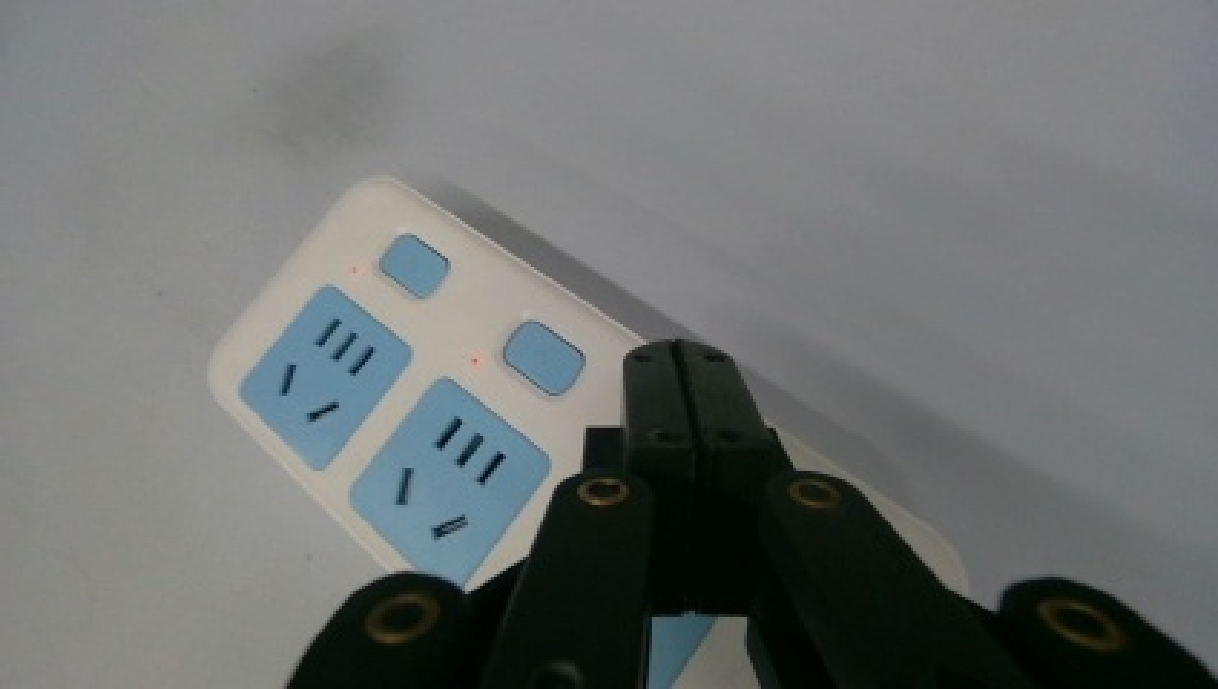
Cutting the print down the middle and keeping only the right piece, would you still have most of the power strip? No.
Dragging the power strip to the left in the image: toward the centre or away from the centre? Away from the centre.
